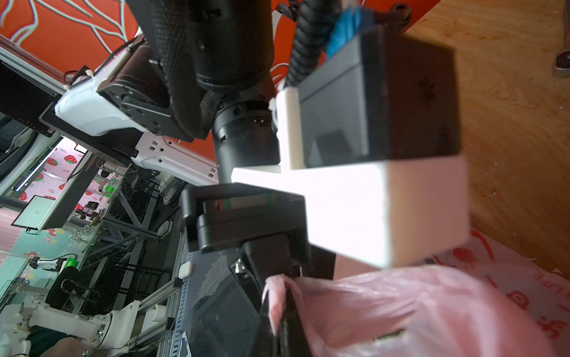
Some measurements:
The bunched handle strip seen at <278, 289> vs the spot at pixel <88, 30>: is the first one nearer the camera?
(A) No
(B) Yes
B
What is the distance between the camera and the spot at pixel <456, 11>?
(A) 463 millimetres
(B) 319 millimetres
A
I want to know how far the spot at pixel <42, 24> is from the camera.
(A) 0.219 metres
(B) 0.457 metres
B
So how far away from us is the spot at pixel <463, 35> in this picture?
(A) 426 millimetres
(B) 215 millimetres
A
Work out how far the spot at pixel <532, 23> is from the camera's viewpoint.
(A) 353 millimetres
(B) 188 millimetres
A
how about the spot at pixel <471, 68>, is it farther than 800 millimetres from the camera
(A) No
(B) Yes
A
